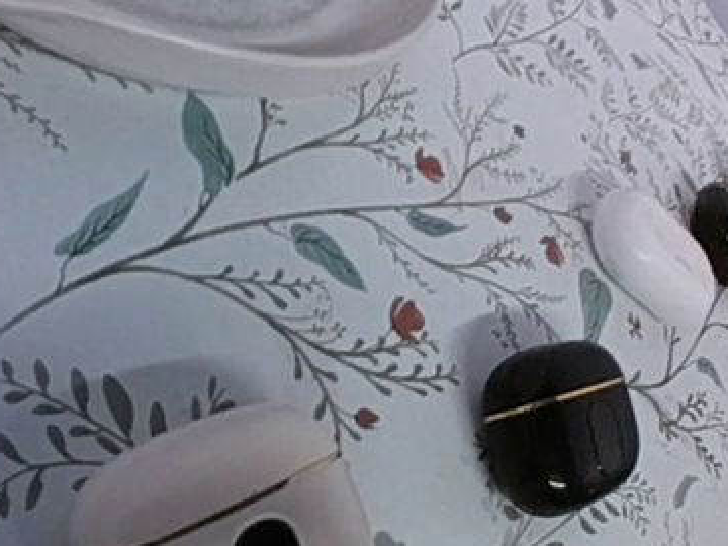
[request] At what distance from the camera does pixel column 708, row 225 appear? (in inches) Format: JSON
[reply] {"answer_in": 12.0}
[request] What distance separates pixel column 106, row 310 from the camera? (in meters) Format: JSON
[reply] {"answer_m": 0.128}
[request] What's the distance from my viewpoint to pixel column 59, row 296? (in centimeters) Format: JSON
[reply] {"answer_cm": 12.2}
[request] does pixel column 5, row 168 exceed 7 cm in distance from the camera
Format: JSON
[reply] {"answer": true}
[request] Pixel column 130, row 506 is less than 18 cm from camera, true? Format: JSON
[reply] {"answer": true}
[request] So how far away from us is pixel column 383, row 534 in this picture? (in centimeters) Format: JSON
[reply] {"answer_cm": 14.7}
